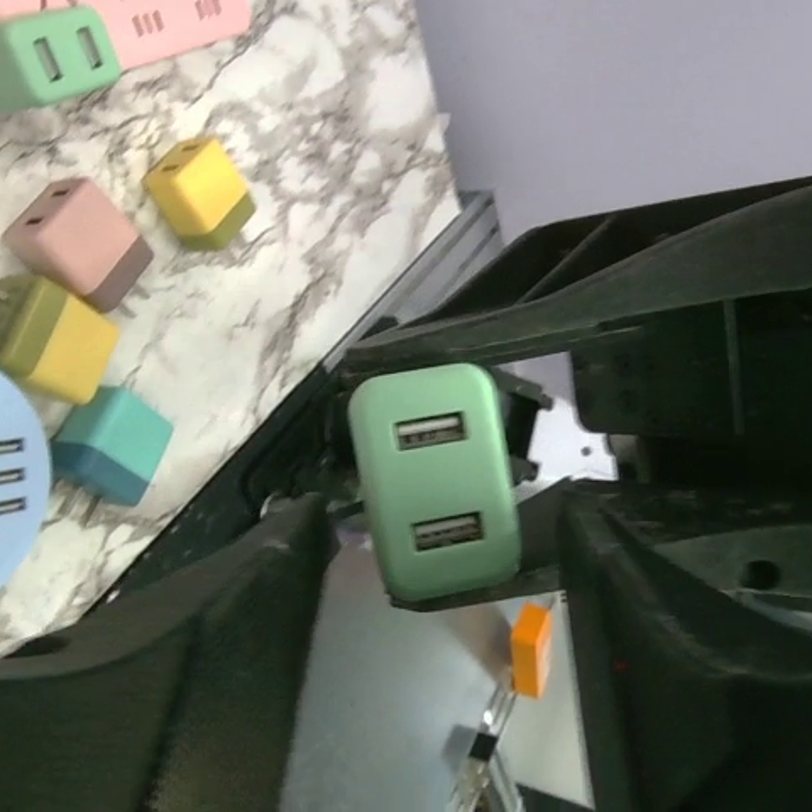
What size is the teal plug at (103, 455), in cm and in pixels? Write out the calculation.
Actual span: about 4.8 cm
Edge pixels: (87, 489), (134, 394)
Span in pixels = sqrt((134 - 87)^2 + (489 - 394)^2) = 106 px
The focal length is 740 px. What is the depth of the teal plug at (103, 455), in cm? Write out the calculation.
Distance = focal length * actual span / span in pixels = 740 * 4.8 / 106 = 33.5 cm
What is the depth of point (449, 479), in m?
0.129
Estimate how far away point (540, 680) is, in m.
0.889
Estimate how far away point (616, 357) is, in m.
0.198
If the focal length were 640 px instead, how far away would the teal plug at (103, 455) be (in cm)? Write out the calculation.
Distance = focal length * actual span / span in pixels = 640 * 4.8 / 106 = 29.0 cm
